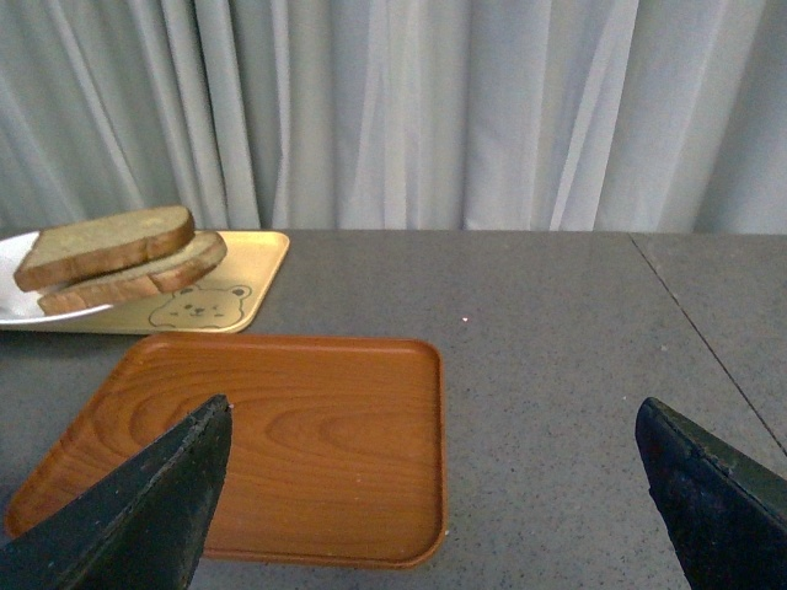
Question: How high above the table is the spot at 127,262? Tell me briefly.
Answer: It's 10.6 centimeters up.

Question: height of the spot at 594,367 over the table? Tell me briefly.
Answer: It's 0.0 centimeters up.

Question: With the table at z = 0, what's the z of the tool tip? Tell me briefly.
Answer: I'd estimate 24.2 centimeters.

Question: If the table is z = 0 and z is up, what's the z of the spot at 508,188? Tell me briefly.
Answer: Its height is 7.4 centimeters.

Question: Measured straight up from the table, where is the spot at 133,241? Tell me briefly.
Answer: Its height is 12.3 centimeters.

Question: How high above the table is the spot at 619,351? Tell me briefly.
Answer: It's 0.0 centimeters up.

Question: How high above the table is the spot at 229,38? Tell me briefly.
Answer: Its height is 25.9 centimeters.

